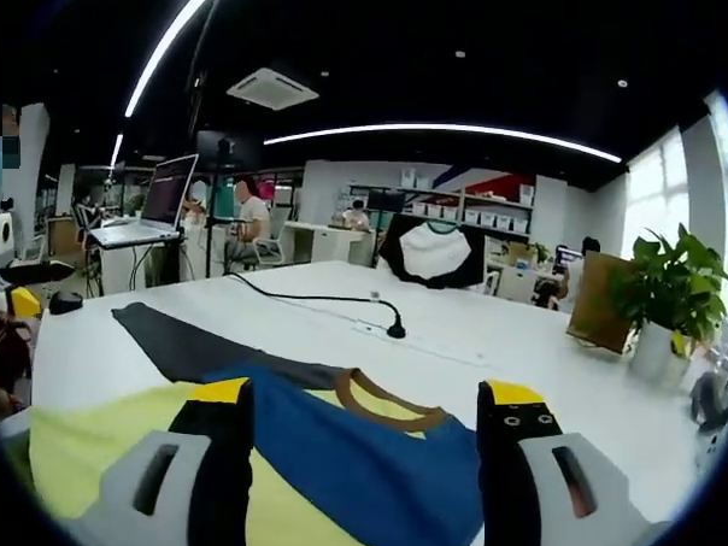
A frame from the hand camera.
lens-to-grey sleeve at pixel (188, 342) distance - 31.5 centimetres
the surface at (158, 187) depth estimate - 65.6 centimetres
camera distance difference the surface at (405, 162) vs the surface at (264, 247) - 295.6 centimetres
